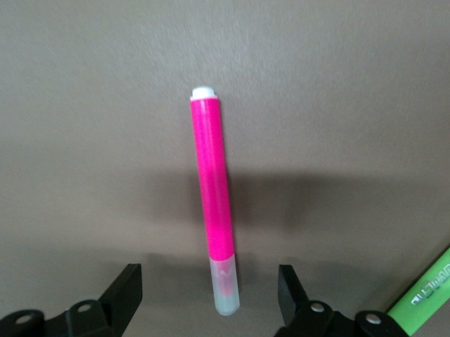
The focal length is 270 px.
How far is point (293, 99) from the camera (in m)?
0.147
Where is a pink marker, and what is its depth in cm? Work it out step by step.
Location: (214, 204)
Endpoints: (203, 86), (228, 314)
Apparent span = √((228 − 203)² + (314 − 86)²) = 229 px
True span ≈ 13.4 cm
Distance = focal length × true span ÷ apparent span = 270 × 13.4 ÷ 229 = 15.8 cm
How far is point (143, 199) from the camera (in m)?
0.164
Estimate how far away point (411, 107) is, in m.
0.143
